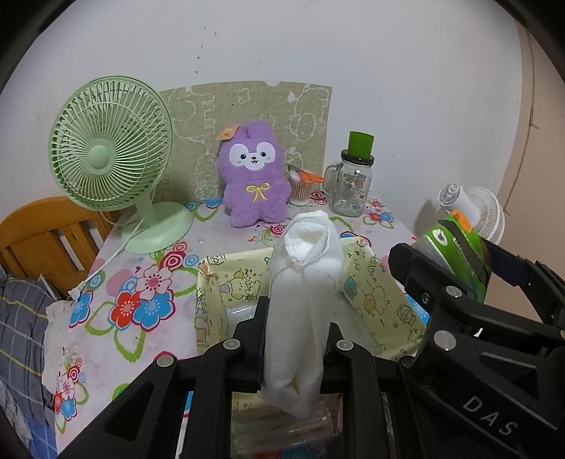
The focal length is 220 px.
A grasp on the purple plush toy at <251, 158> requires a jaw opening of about 0.119m.
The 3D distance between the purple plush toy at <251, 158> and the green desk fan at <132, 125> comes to 0.235m.
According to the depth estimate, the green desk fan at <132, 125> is 0.195m from the camera.
